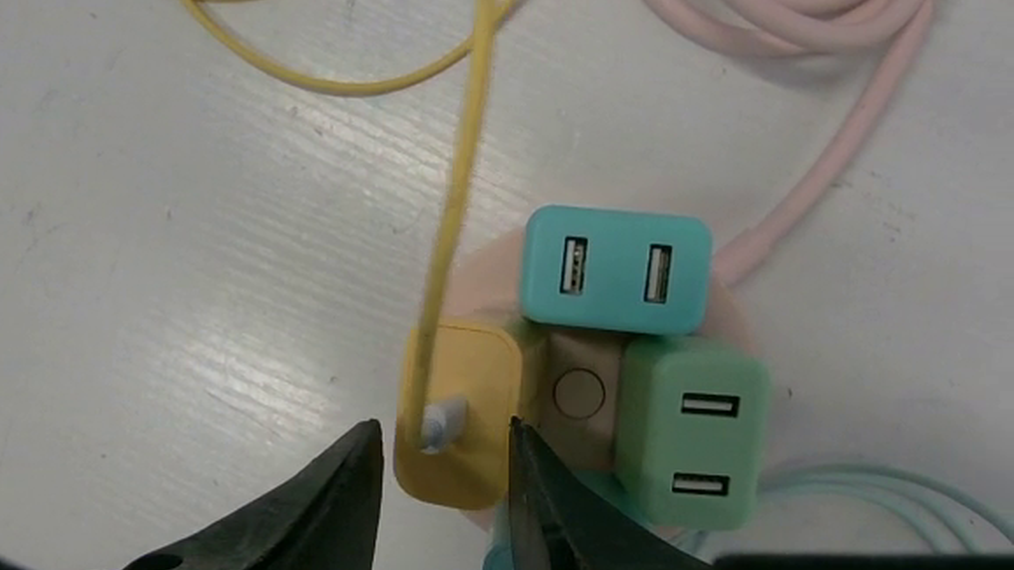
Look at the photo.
how big is the teal plug at (614, 270) lengthwise
(in millimeters) 39
How far from the camera would you say the green charger is in millimeters? 151
distance the green charger at (692, 411) and the yellow plug at (490, 362)
(in millimeters) 45
Let me know the depth of the yellow plug at (490, 362). (in millimeters) 151
What's the actual width across the teal plug at (614, 270) in millimeters? 25
What's the depth of the teal plug at (614, 270) in this frame in millimeters? 148
